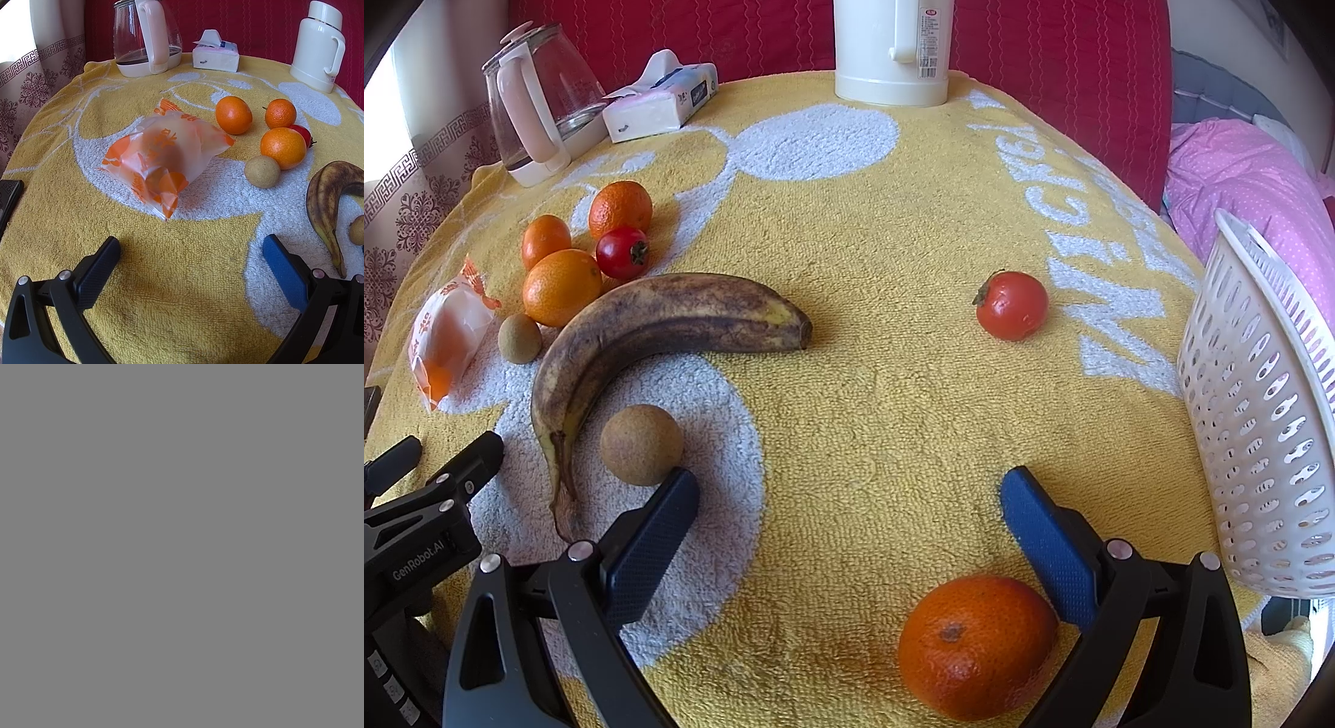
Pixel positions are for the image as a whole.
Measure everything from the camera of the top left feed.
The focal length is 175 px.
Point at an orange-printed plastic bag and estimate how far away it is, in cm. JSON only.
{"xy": [164, 150], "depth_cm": 10.1}
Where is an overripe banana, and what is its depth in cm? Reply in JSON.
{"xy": [326, 199], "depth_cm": 10.0}
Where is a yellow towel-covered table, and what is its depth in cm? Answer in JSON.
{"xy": [164, 284], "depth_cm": 9.3}
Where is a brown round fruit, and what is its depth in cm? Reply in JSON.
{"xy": [262, 171], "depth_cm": 11.8}
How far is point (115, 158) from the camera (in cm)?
10.6
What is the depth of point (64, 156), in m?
0.158
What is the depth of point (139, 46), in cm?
24.6
